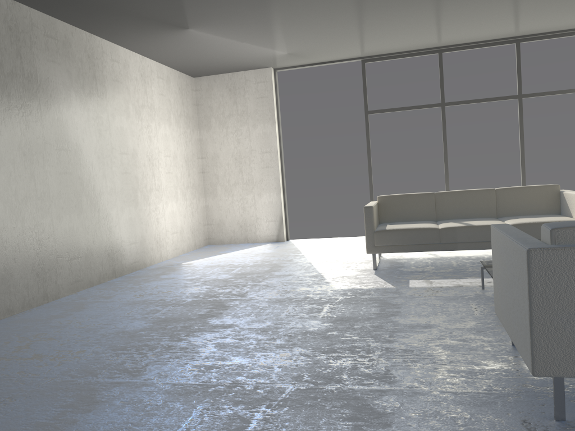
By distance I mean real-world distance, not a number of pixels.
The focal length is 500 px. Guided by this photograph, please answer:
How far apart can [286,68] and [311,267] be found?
3405 millimetres

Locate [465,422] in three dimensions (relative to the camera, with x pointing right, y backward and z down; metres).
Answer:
(0.61, -1.72, 0.72)

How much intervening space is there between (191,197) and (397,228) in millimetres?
3492

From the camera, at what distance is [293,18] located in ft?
16.4

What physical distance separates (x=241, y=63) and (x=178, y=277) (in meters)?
3.21

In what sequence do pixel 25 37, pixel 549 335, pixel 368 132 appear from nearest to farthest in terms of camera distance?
pixel 549 335
pixel 25 37
pixel 368 132

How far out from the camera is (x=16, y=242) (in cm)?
392

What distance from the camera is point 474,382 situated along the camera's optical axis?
2032 mm

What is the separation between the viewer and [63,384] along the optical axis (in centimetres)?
235

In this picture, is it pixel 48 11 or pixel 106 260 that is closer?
pixel 48 11

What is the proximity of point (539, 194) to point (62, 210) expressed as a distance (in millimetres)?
4418

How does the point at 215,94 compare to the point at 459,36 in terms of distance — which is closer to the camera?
the point at 459,36

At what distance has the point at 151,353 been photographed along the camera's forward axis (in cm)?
270

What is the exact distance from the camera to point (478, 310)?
3055 millimetres

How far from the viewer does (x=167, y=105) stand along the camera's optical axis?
6512mm

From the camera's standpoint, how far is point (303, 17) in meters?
5.01

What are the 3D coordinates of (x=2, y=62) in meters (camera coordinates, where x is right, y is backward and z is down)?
(-2.22, -3.89, -1.20)

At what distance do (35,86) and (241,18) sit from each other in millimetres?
1998

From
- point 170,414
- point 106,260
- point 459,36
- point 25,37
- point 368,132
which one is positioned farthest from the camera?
point 368,132

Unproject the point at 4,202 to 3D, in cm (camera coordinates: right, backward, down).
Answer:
(-217, -383, -10)

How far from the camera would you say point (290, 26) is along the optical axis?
5.25 m

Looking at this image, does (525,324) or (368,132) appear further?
(368,132)

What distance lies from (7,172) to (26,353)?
1653 mm
